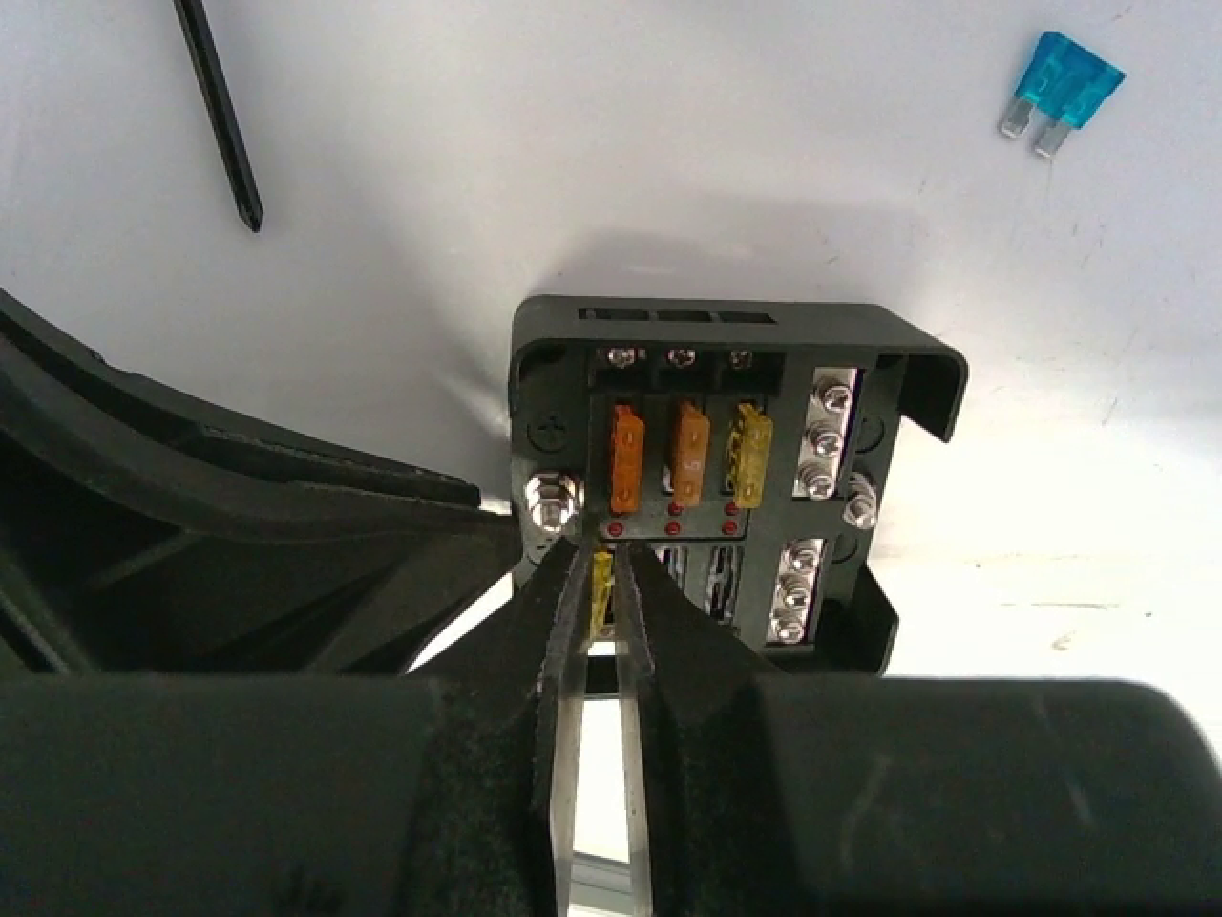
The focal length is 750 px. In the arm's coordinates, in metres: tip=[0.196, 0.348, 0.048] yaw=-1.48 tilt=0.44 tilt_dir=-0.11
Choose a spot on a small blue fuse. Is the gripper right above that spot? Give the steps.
Small blue fuse: pixel (1066, 81)
Going straight down, the gripper lands at: (583, 513)
Error right in the picture ≈ 0.105 m
Error up in the picture ≈ 0.086 m
Picture right, in the arm's axes = (cos(yaw), sin(yaw)) = (cos(-1.48), sin(-1.48)) = (0.091, -0.996)
Picture up, in the arm's axes = (-sin(yaw), cos(yaw)) = (0.996, 0.091)
Move = error right × picture right + error up × picture up = 0.105 × (0.091, -0.996) + 0.086 × (0.996, 0.091) = (0.095, -0.097) m
Goal = tip + move = (0.196, 0.348) + (0.095, -0.097) = (0.291, 0.251) m
Length of the move = √(0.095² + (-0.097)²) = 0.136 m
Lined up (within 0.02 m)? 0.136 ≥ 0.02, so no
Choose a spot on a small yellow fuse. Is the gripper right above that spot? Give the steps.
Small yellow fuse: pixel (749, 444)
Going straight down, the gripper lands at: (583, 513)
Error right in the picture ≈ 0.034 m
Error up in the picture ≈ 0.018 m
Picture right, in the arm's axes = (cos(yaw), sin(yaw)) = (cos(-1.48), sin(-1.48)) = (0.091, -0.996)
Picture up, in the arm's axes = (-sin(yaw), cos(yaw)) = (0.996, 0.091)
Move = error right × picture right + error up × picture up = 0.034 × (0.091, -0.996) + 0.018 × (0.996, 0.091) = (0.021, -0.032) m
Goal = tip + move = (0.196, 0.348) + (0.021, -0.032) = (0.217, 0.316) m
Length of the move = √(0.021² + (-0.032)²) = 0.038 m
Lined up (within 0.02 m)? 0.038 ≥ 0.02, so no
